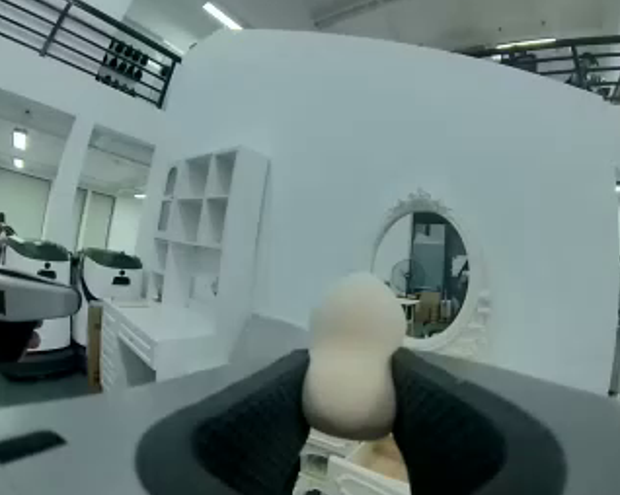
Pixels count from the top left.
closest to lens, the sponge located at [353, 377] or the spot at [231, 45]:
the sponge located at [353, 377]
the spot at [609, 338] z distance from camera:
77 centimetres
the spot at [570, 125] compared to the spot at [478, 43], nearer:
the spot at [570, 125]
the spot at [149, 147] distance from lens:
335 centimetres
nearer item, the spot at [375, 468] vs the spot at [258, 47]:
the spot at [375, 468]
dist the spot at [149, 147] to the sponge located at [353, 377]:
403 centimetres
